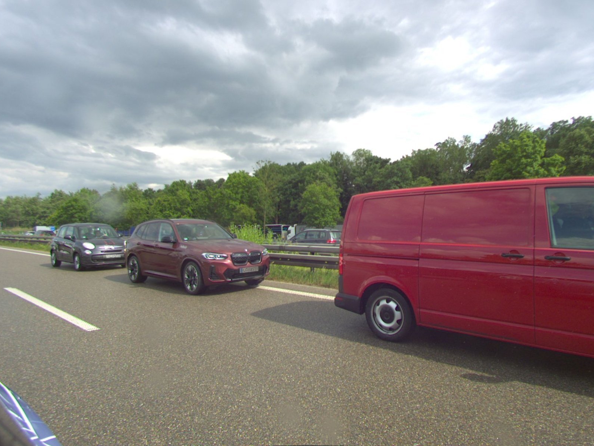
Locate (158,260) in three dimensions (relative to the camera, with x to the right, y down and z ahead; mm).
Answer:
(-3327, 880, 9055)

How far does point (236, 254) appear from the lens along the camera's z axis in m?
8.03

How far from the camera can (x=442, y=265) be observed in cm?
406

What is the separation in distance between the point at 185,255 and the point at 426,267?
5310 mm

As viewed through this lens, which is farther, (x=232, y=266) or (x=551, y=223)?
(x=232, y=266)

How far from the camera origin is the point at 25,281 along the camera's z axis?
427 inches

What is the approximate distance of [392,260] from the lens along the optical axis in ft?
14.9

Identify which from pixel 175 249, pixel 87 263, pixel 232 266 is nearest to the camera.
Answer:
pixel 232 266

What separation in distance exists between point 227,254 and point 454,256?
5088 millimetres

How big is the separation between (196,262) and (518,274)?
19.9ft

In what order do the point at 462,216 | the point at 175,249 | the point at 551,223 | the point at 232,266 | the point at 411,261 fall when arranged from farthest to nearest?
the point at 175,249, the point at 232,266, the point at 411,261, the point at 462,216, the point at 551,223

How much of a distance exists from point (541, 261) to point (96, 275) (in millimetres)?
12248

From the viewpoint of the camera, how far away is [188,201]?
247ft

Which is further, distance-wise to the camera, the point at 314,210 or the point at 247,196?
the point at 247,196

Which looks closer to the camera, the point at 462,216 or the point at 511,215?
the point at 511,215

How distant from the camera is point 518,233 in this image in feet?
11.8

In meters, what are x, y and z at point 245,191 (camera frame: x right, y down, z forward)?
(-8.47, -5.08, 61.11)

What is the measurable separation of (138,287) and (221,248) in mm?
3030

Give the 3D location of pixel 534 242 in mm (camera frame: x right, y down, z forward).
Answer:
(2282, 186, 3473)

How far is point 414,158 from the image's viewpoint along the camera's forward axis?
74466 millimetres

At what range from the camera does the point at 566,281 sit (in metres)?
3.26

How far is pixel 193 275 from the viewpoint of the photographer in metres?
8.06

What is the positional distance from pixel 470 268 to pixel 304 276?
6001 millimetres
